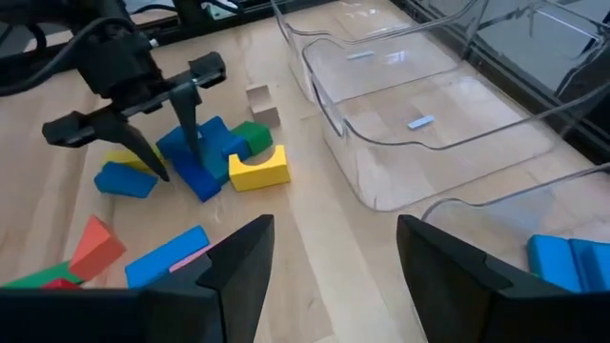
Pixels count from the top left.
Using pixel coordinates with the origin at the top-left corner, does the yellow block @ (268, 174) have a larger x value than the slim blue rectangular block @ (147, 268)?
yes
If something is placed just left of the slim blue rectangular block @ (147, 268) in the picture, is it on the side of the slim blue rectangular block @ (147, 268) that faces the green block @ (254, 132)?
no
Calling sorted(objects, key=lambda o: o.y) on pixel coordinates with y pointing down, which is first, the slim blue rectangular block @ (147, 268) or the green block @ (254, 132)?
the green block
